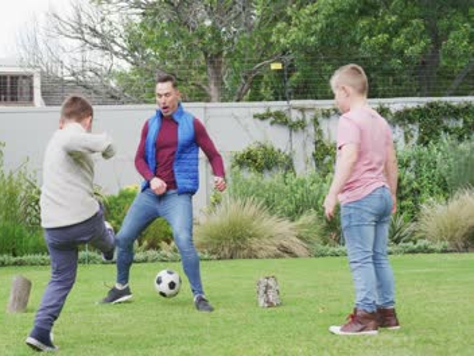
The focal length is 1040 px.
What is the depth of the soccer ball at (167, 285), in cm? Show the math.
Edge pixels: (167, 268), (167, 298)
Actual span ~ 22.3 cm
Span in pixels = 298 - 268 = 30 px
Depth = focal length * actual span / span in pixels = 1040 * 22.3 / 30 = 773.1 cm
